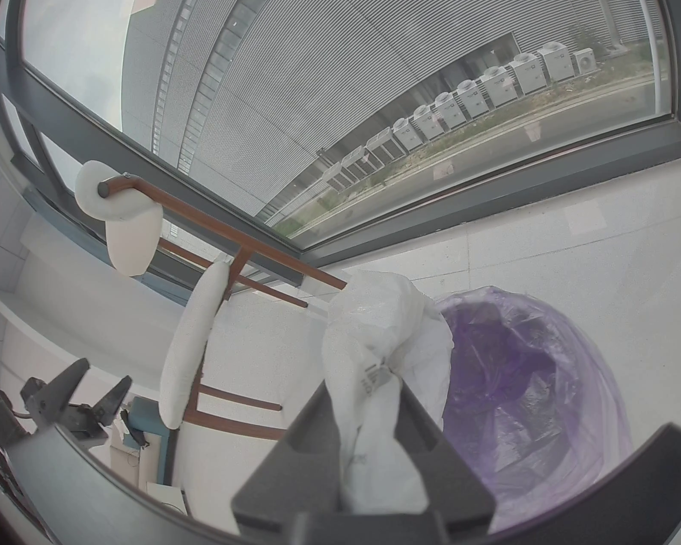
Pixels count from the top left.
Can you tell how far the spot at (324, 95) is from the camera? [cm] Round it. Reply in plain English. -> That's 39 centimetres.
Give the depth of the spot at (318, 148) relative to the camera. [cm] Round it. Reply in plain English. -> Estimated at 53 centimetres.
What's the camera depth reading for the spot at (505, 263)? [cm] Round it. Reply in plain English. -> Roughly 40 centimetres from the viewpoint.
